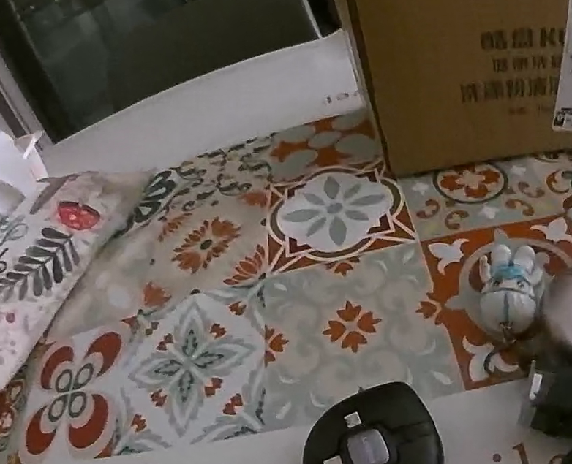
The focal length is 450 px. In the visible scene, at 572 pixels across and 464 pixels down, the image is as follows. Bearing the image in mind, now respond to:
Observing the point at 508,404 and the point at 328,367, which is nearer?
the point at 508,404

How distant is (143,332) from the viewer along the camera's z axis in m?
0.270

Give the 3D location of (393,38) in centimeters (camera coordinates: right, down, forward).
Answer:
(5.5, -11.2, 23.3)

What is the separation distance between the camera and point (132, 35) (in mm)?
715

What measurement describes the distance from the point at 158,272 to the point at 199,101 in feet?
1.069

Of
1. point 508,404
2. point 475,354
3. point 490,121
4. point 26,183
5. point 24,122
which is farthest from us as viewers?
point 24,122

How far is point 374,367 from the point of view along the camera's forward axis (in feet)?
0.656

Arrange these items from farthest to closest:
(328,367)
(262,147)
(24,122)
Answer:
(24,122) > (262,147) > (328,367)

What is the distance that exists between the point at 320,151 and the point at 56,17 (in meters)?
1.588

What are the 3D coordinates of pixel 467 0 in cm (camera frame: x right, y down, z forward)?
(9.1, -13.5, 21.2)

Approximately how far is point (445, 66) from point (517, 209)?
0.319 ft

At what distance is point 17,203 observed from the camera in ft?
1.093

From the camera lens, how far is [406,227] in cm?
26.6

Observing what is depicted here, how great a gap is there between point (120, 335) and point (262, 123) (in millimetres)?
255

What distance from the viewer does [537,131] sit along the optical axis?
0.860 feet

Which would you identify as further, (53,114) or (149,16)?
(53,114)

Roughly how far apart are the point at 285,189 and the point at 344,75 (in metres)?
0.223

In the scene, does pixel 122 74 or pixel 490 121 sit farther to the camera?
pixel 122 74

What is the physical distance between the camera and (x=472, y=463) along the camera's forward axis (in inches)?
5.88

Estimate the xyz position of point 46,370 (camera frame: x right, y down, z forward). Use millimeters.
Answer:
(-178, 88, 285)

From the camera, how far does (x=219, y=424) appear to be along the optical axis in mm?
204

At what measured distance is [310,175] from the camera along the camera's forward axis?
0.336 meters

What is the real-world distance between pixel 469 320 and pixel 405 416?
0.074 metres
